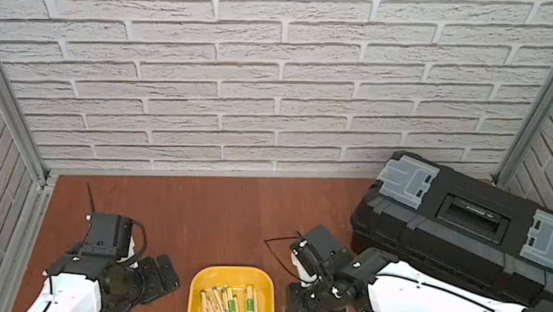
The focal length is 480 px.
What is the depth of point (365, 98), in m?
1.110
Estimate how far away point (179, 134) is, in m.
1.183
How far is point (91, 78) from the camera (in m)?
1.061
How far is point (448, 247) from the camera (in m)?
0.904
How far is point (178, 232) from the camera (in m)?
1.118
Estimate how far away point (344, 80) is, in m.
1.068
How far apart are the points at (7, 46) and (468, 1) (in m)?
0.927
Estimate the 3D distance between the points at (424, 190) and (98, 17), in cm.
73.0
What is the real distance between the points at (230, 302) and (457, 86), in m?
0.692
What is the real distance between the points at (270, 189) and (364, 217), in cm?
30.2
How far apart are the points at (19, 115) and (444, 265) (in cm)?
97.8
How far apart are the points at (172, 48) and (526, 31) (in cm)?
72.0
